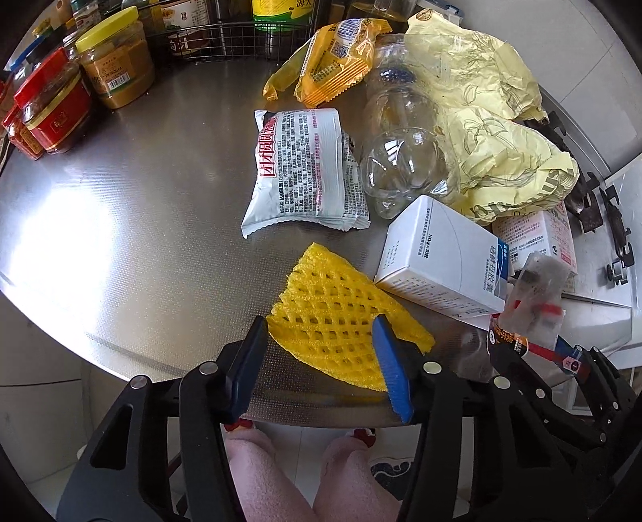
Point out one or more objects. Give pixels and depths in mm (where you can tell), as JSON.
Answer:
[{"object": "white box", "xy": [441, 257], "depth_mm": 111}, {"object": "orange wrapper", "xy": [337, 56], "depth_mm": 142}, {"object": "steel counter", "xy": [140, 221], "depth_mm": 137}, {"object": "clear bottle", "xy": [401, 160]}, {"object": "white snack packet", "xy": [301, 169], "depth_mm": 124}, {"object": "yellow foam net", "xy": [332, 313]}]

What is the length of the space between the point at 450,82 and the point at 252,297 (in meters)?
0.264

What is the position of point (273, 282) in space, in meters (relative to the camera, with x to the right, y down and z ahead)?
(-0.028, 0.014, 0.140)

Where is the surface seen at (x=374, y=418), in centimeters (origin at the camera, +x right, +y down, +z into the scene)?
(3.3, 9.8, 12.6)

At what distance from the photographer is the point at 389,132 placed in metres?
0.120

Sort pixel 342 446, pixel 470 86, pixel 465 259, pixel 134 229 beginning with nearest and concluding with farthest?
pixel 465 259 → pixel 134 229 → pixel 470 86 → pixel 342 446

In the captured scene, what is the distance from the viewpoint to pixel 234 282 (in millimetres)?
137

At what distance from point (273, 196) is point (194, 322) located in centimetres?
8.4

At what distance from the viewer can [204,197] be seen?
0.148 meters

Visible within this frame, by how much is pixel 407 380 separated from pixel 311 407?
7.9cm

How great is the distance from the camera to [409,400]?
0.211 ft

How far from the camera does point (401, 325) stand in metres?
0.122

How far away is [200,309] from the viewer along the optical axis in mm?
129

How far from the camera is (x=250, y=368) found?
0.081 m

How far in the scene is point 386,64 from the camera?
0.469ft

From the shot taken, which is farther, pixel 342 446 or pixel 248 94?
pixel 342 446

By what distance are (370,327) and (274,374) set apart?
6.0 centimetres

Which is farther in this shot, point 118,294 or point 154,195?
point 154,195
